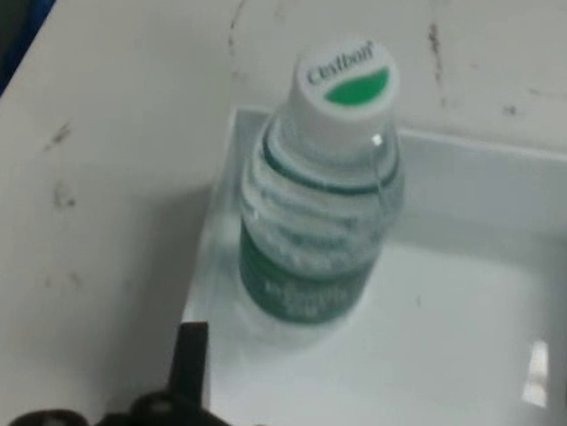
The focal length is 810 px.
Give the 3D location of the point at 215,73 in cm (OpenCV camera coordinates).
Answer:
(-3.9, -8.0, 46.1)

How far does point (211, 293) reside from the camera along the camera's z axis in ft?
1.31

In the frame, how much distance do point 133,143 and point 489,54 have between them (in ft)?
0.69

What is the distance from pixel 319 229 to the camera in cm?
30.5

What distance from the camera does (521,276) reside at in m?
0.42

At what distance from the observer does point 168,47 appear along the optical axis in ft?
1.53

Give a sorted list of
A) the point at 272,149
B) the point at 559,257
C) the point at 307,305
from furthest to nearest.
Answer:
the point at 559,257 → the point at 307,305 → the point at 272,149

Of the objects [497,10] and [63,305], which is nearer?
[63,305]

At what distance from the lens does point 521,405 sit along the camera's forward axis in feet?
1.29

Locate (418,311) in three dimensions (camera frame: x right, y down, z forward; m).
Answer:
(0.067, 0.049, 0.409)

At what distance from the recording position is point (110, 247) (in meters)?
0.41

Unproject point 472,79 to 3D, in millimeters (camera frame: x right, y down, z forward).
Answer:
(107, -76, 469)

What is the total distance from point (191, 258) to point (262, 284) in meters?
0.07

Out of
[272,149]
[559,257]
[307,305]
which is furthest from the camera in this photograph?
[559,257]

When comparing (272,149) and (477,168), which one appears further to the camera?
(477,168)

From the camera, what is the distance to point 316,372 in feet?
1.29

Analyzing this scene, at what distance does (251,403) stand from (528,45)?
26.3cm

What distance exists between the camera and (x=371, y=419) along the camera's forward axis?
0.39 meters

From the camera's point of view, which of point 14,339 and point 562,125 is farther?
point 562,125

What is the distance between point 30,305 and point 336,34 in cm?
23.0

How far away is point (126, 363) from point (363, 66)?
204mm

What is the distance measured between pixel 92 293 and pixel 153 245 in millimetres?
39

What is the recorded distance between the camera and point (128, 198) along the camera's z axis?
0.43 metres
